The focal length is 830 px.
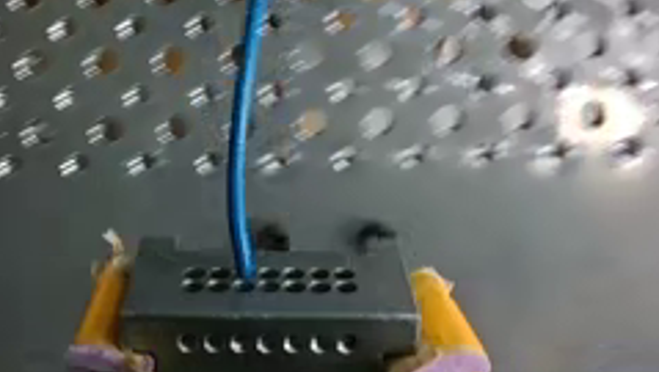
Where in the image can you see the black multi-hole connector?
(266, 298)

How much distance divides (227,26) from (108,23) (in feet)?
0.112

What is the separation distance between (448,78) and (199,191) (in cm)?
7.9

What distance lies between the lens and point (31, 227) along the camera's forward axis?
0.241 m

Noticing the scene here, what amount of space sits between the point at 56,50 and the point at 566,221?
15.6 cm

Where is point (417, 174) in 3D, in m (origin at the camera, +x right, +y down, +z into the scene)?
(0.025, -0.003, 0.244)

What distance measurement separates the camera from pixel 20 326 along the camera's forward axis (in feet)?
0.805

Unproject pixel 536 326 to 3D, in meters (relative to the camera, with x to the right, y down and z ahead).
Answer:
(0.061, 0.041, 0.252)

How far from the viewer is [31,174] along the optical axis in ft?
0.784

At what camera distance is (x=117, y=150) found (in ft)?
0.784

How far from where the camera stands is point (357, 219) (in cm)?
24.5

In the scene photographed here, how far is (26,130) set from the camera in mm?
237

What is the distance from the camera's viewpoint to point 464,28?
239 millimetres

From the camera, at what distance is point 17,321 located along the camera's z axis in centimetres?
24.5
